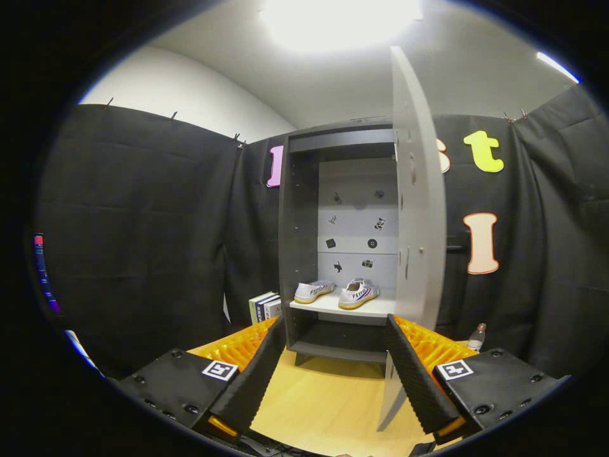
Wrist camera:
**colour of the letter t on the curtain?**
yellow-green

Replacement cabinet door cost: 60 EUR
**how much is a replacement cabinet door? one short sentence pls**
A replacement cabinet door costs 60 EUR.

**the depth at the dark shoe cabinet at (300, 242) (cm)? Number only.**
73.7

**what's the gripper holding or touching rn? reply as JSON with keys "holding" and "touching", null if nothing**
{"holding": null, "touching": null}

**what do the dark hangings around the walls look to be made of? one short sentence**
They look like black fabric.

